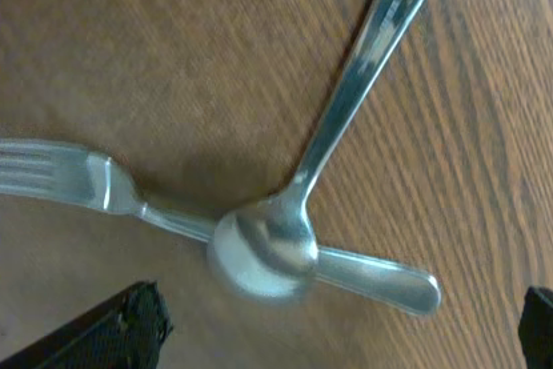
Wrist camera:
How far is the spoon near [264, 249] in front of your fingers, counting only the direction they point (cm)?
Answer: Still 6.6 cm.
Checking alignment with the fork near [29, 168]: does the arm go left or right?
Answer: Left, no doubt.
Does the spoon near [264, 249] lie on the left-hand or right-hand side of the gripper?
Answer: Easy: left.
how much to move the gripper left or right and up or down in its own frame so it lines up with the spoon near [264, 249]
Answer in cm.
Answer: Shift 3.0 cm left and 3.6 cm down.
